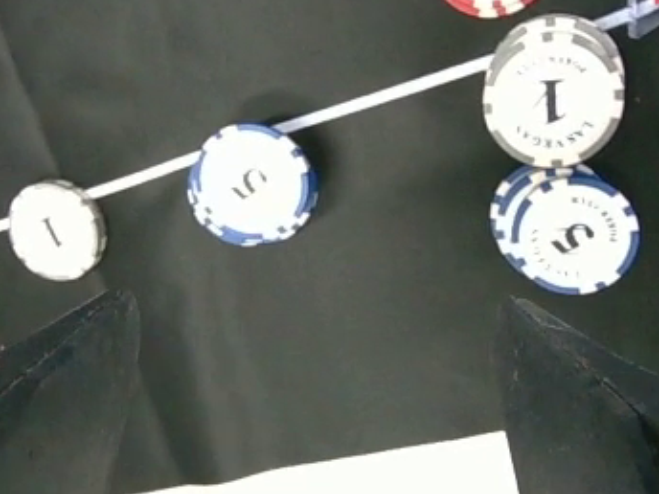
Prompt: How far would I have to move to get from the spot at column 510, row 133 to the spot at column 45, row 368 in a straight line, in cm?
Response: approx 16.2cm

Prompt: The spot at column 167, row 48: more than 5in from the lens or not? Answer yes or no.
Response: yes

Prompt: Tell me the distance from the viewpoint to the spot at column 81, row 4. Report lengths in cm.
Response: 26.9cm, roughly.

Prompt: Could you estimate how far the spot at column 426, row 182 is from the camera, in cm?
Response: It's roughly 26.0cm from the lens.

